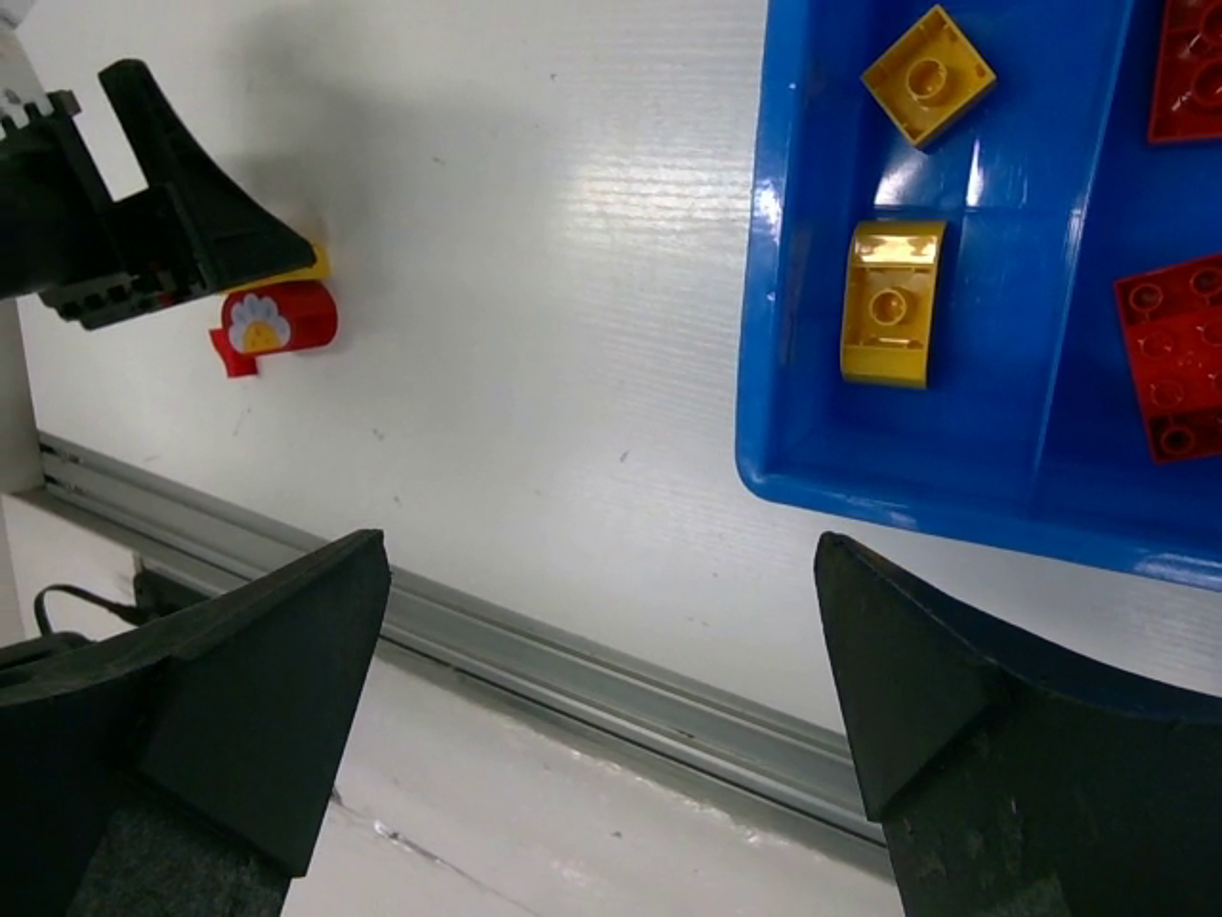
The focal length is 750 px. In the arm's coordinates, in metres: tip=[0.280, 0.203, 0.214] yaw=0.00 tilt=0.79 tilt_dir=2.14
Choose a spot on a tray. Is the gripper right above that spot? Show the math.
Tray: at (917, 501)
Where the gripper would land: (791, 432)
Gap right in the picture ~ 0.044 m
Gap up in the picture ~ -0.015 m
Picture right, in the arm's axes = (cos(yaw), sin(yaw)) = (cos(0.00), sin(0.00)) = (1.000, 0.000)
Picture up, in the arm's axes = (-sin(yaw), cos(yaw)) = (0.000, 1.000)
Move = gap right * picture right + gap up * picture up = 0.044 * (1.000, 0.000) + (-0.015) * (0.000, 1.000) = (0.044, -0.015) m
Goal = tip + move = (0.280, 0.203) + (0.044, -0.015) = (0.324, 0.188) m
Length of the move = sqrt(0.044**2 + (-0.015)**2) = 0.046 m
Lined up (within 0.02 m)? 0.046 >= 0.02, so no
